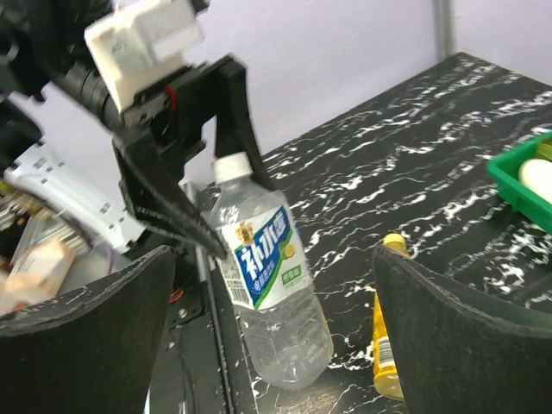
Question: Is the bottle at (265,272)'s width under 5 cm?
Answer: No

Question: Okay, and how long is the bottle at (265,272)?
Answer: 21.3 cm

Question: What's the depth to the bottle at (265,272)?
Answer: 25.8 cm

